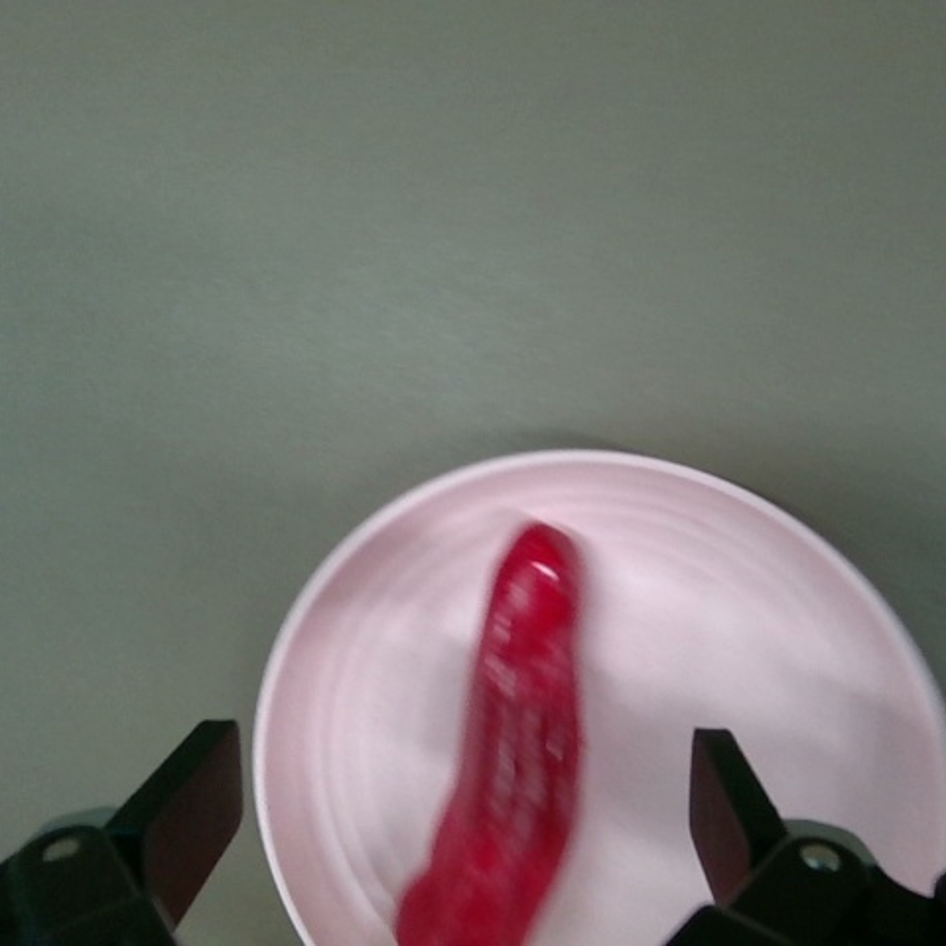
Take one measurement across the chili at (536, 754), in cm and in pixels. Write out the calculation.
True span: about 3.5 cm
Edges: (464, 732), (579, 767)
Span in the image = sqrt((579 - 464)^2 + (767 - 732)^2) = 120 px
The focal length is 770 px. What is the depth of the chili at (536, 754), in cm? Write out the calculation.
Distance from the camera = focal length * true span / span in the image = 770 * 3.5 / 120 = 22.5 cm
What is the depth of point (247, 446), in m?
0.255
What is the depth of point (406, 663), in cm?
23.7
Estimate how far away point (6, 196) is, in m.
0.267
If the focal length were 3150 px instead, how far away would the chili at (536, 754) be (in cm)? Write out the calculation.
Distance from the camera = focal length * true span / span in the image = 3150 * 3.5 / 120 = 91.9 cm
